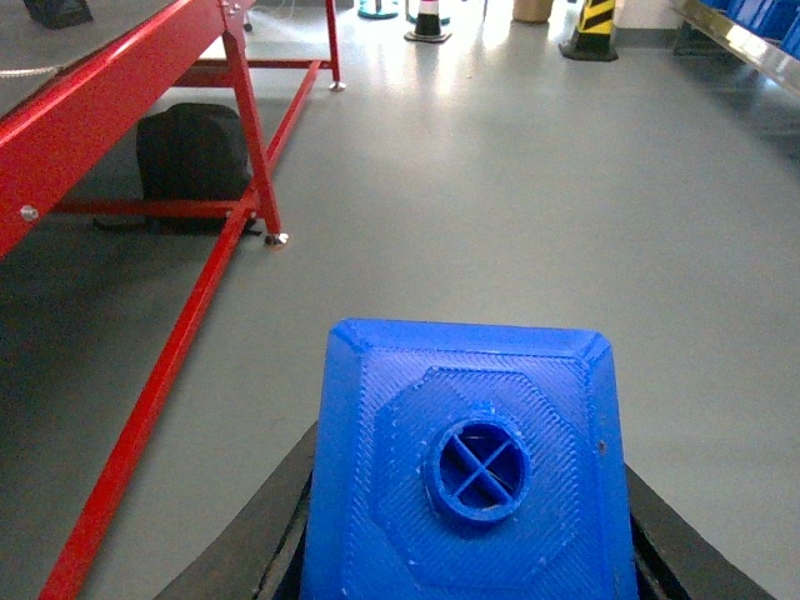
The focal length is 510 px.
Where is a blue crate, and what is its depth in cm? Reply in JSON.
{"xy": [470, 468], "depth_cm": 6.5}
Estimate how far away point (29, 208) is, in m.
0.621
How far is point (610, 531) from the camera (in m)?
0.066
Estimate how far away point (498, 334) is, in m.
0.072
